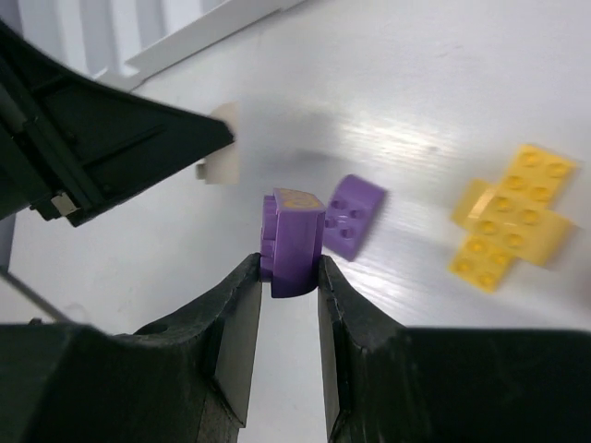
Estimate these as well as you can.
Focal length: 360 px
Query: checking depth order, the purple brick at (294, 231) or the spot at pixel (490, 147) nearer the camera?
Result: The purple brick at (294, 231) is nearer.
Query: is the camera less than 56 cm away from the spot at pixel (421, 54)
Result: Yep.
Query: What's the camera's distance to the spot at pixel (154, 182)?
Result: Roughly 18.9 cm from the viewpoint.
